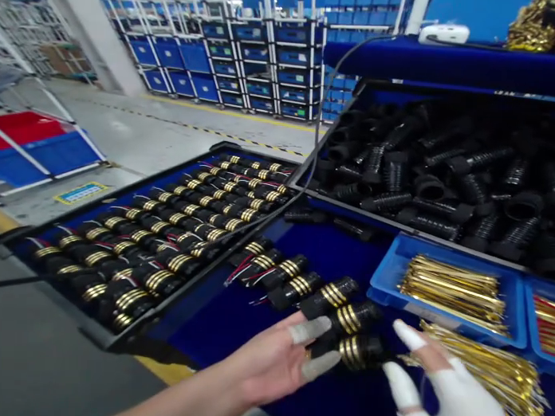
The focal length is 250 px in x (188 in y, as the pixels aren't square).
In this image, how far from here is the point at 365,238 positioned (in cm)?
48.2

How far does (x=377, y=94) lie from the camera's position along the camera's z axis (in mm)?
517

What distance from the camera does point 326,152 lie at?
1.606ft

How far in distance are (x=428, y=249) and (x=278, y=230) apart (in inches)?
12.06

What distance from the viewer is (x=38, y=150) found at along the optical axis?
2.520 m

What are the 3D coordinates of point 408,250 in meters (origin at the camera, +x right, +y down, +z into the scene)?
(0.251, 0.109, 0.447)

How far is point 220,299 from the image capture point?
454mm

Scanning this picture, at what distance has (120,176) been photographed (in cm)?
296.3

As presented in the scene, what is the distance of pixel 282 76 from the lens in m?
2.834

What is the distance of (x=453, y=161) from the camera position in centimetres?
34.9

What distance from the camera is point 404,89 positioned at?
0.494m

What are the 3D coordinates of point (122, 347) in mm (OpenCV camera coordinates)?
(-214, 262, 410)

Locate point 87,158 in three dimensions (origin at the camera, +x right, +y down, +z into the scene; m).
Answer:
(-1.864, -0.669, 2.790)

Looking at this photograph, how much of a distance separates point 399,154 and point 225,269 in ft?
1.359

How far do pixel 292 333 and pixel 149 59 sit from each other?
19.034 ft

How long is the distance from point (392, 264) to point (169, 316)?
0.374 meters
